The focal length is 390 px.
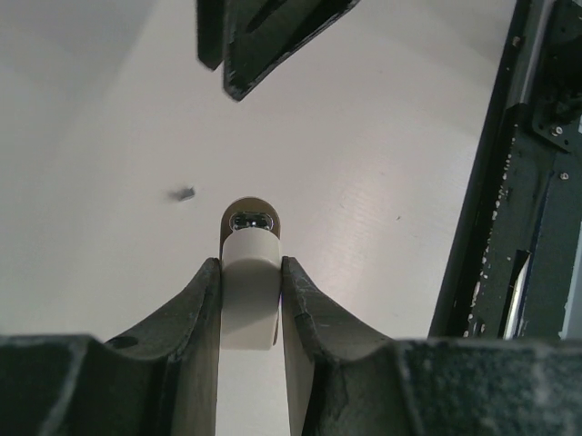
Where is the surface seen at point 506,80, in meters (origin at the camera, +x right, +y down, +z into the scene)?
(0.255, -0.165, 0.490)

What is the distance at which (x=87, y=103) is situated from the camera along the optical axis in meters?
0.309

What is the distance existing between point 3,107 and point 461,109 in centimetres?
44.5

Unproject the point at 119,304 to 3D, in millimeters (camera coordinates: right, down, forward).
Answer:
(-136, 69, 298)

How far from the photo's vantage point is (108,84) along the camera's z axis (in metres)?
0.317

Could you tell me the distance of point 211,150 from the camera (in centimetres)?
34.2

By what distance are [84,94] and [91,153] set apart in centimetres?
5.0

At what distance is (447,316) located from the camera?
1.355 ft

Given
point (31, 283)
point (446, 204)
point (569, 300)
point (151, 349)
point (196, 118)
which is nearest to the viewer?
point (151, 349)

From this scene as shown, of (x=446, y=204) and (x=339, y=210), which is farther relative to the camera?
(x=446, y=204)

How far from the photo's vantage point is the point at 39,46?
0.989ft

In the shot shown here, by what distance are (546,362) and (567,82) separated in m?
0.567

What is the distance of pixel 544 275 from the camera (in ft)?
1.493

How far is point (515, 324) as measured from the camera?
432mm

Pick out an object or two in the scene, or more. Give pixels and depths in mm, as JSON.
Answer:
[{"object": "stapler", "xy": [249, 291], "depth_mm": 137}, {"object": "black table edge rail", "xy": [524, 228], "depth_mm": 456}]

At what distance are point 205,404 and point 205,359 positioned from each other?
11 millimetres

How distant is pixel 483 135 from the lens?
464 mm

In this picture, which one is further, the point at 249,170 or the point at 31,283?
the point at 249,170
